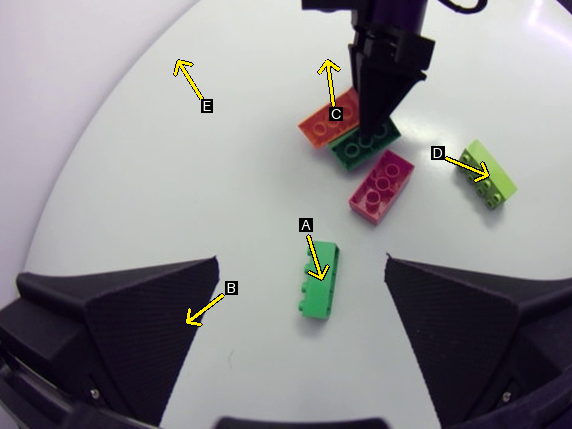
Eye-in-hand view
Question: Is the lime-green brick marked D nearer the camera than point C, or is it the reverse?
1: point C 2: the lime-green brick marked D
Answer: 2

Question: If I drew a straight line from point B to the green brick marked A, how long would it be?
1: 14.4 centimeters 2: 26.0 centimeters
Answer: 1

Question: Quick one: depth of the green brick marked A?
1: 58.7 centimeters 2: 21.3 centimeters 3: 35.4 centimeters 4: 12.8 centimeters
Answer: 2

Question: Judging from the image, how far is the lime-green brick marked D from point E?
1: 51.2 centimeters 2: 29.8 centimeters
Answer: 1

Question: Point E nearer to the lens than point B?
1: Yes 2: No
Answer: 2

